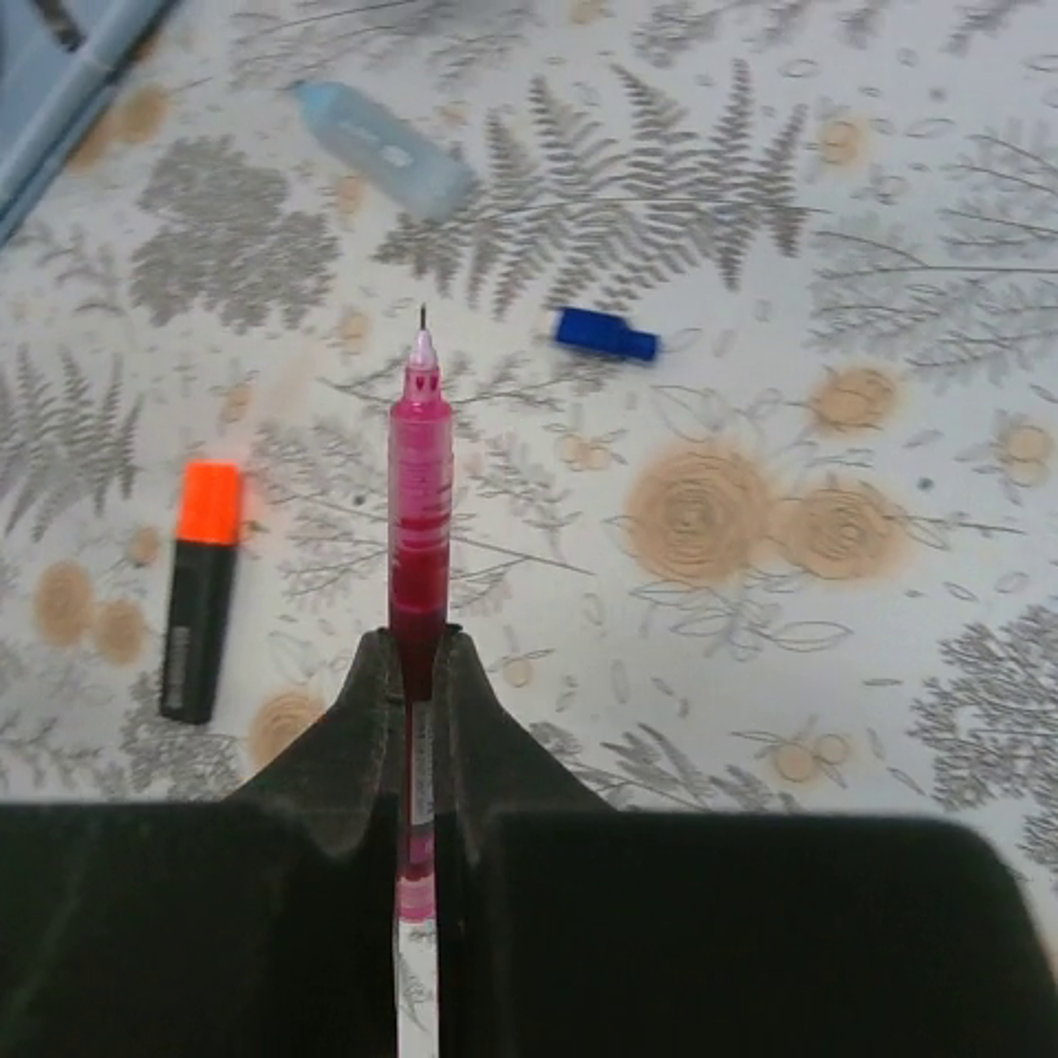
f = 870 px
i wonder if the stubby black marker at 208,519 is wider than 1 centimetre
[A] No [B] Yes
[B]
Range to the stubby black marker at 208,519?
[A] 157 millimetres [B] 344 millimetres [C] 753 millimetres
[B]
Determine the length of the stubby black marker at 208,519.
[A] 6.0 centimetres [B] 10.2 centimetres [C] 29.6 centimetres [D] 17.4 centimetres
[B]
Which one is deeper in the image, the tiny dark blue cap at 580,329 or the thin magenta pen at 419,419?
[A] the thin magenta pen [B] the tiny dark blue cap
[B]
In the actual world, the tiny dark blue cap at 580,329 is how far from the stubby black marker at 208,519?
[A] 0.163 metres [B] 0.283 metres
[A]
